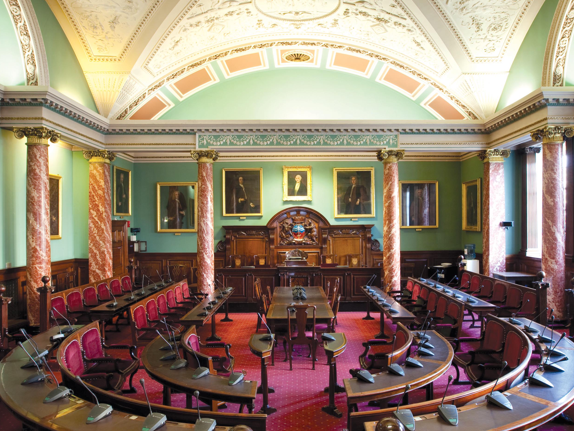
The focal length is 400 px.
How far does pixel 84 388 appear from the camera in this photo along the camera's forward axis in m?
3.92

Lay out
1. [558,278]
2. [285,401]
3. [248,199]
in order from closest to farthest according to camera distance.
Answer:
1. [285,401]
2. [558,278]
3. [248,199]

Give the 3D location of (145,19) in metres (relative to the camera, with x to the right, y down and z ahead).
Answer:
(-3.37, -4.68, 10.05)

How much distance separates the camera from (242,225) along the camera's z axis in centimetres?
1540

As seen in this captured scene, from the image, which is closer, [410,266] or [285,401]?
[285,401]

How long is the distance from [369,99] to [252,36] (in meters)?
4.13

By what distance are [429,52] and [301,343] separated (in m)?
8.85

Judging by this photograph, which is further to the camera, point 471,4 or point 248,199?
point 248,199

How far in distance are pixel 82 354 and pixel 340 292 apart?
28.5 ft

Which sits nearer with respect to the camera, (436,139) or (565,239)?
(565,239)

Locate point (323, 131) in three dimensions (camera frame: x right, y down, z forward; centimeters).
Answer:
(112, -250, 1213)

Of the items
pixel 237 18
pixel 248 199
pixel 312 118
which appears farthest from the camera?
pixel 248 199

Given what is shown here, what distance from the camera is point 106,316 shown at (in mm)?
7692

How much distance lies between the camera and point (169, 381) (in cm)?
405

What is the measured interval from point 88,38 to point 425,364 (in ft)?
35.5

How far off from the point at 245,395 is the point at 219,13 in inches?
382

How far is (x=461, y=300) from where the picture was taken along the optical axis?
7.54 m

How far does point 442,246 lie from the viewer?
15.2 meters

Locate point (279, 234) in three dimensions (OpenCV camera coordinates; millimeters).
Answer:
(-225, 710, 15137)

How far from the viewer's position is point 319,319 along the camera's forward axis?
25.8 ft

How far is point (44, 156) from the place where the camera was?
367 inches

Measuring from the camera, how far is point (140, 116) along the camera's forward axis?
12457 millimetres

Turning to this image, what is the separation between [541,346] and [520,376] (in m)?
0.76
